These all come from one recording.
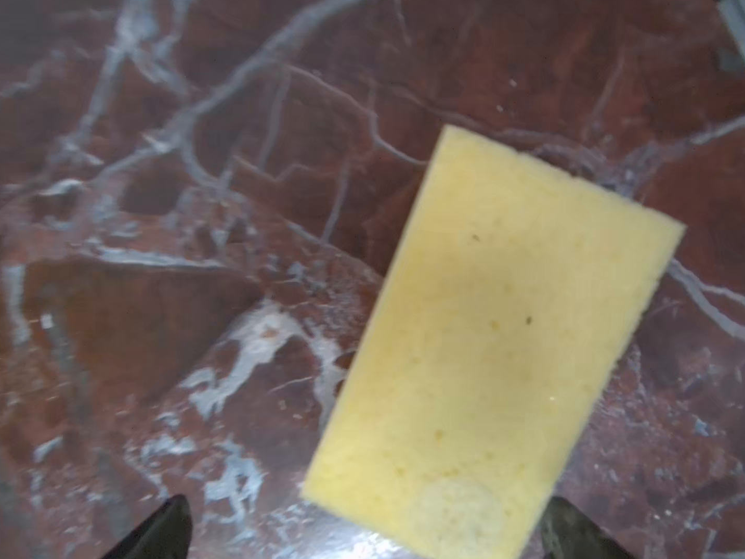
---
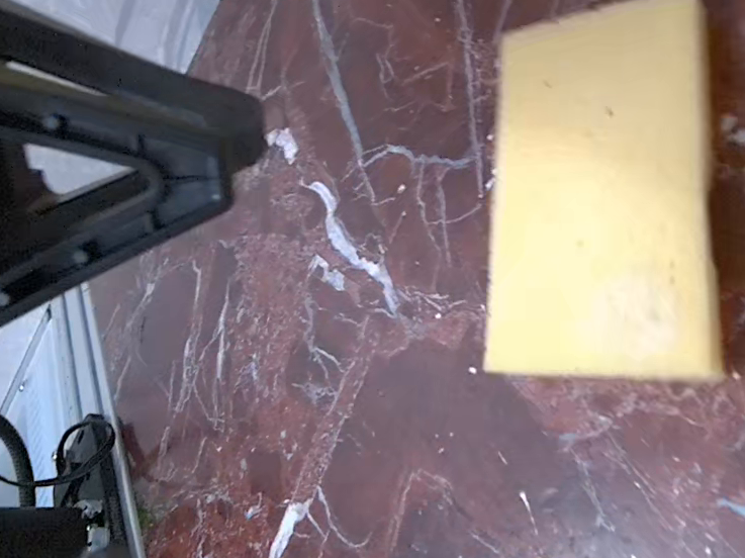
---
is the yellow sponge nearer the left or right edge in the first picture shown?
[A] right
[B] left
[A]
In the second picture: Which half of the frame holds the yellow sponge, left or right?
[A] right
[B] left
[A]
